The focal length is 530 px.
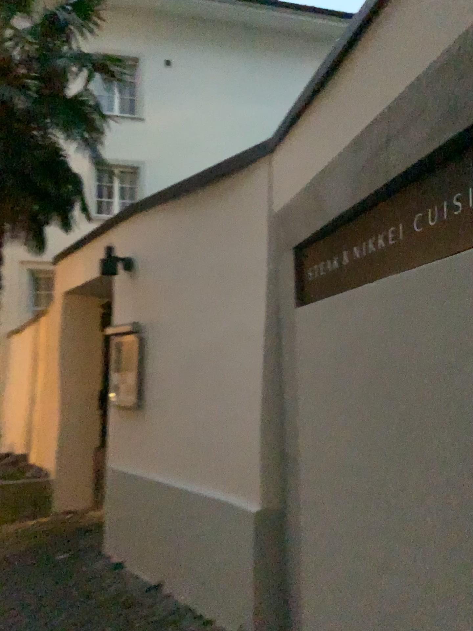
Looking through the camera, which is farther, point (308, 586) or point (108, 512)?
point (108, 512)

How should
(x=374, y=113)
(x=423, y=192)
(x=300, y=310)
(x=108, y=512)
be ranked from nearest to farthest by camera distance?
1. (x=423, y=192)
2. (x=374, y=113)
3. (x=300, y=310)
4. (x=108, y=512)

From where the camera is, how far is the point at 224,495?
278 cm

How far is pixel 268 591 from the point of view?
2.51 metres

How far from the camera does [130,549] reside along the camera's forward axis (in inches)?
137

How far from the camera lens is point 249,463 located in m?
2.66

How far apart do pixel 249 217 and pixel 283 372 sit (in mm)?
893

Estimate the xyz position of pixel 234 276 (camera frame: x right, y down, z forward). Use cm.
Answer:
(-1, -18, 297)

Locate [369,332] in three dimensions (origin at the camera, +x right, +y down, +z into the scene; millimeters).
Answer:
(437, 79, 1721)

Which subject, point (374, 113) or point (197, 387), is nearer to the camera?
point (374, 113)

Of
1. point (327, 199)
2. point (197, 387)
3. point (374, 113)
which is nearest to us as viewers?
point (374, 113)

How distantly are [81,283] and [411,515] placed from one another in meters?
4.01

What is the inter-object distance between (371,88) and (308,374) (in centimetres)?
114

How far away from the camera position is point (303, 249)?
7.89ft

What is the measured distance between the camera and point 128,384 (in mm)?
3658

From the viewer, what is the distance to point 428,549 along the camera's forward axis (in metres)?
1.38

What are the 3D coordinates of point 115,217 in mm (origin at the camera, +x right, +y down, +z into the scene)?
(-926, -710, 4086)

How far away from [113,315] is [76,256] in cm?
125

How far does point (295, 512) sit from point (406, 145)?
64.6 inches

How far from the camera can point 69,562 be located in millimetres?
3668

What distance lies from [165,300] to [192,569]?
1608 millimetres

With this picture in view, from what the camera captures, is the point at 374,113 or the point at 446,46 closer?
the point at 446,46

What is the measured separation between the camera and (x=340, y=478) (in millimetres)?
1925
